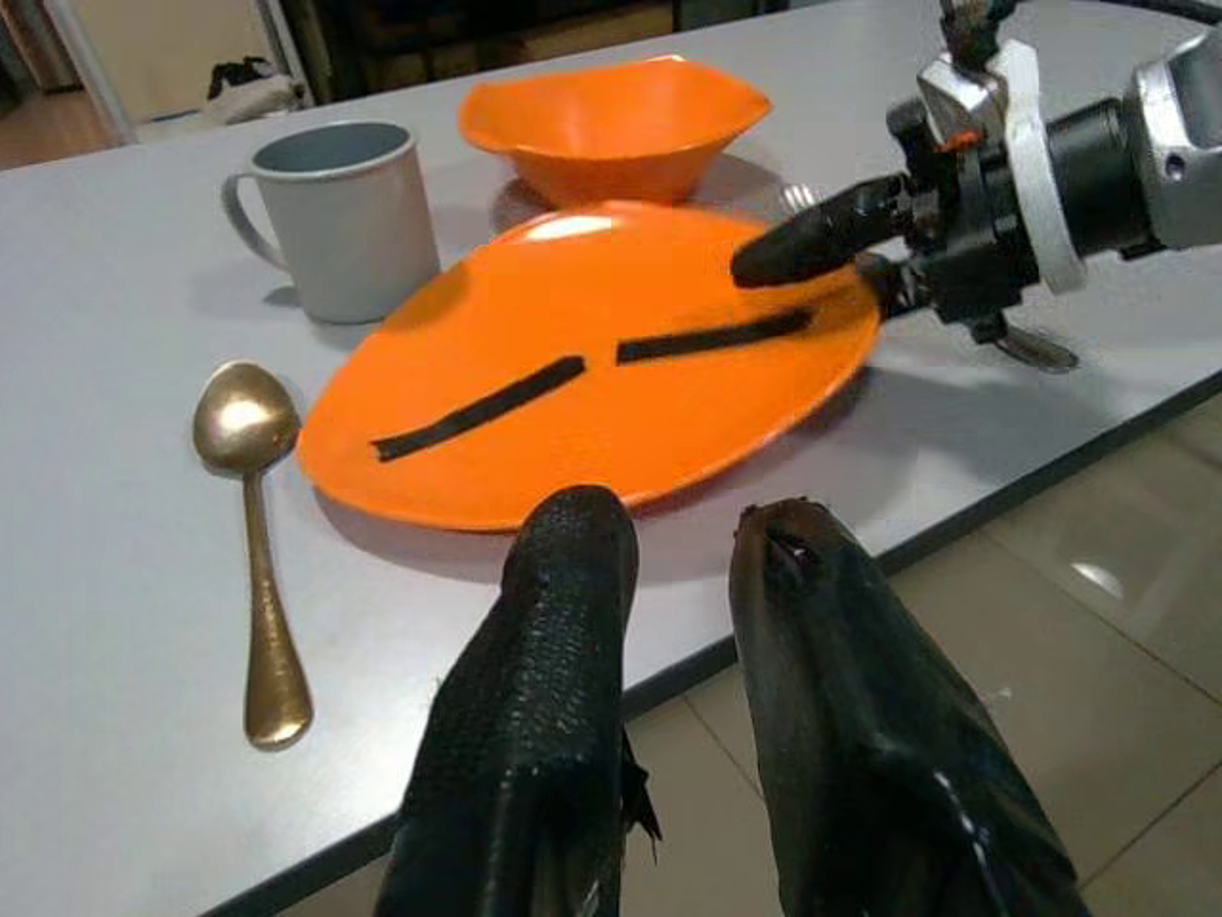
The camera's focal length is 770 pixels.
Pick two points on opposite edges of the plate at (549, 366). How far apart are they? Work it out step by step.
Physical size ≈ 23.1 cm
Edges: (310, 413), (874, 304)
Apparent size = √((874 - 310)² + (413 - 304)²) = 574 px
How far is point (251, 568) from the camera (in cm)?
26.9
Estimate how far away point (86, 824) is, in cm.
20.8
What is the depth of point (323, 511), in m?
0.292
